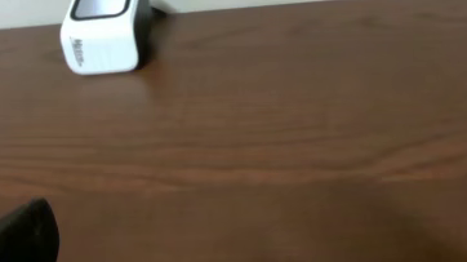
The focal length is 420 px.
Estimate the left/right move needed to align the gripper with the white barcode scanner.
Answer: 6.6 inches left.
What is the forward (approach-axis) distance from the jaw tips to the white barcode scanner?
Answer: 14.8 inches.
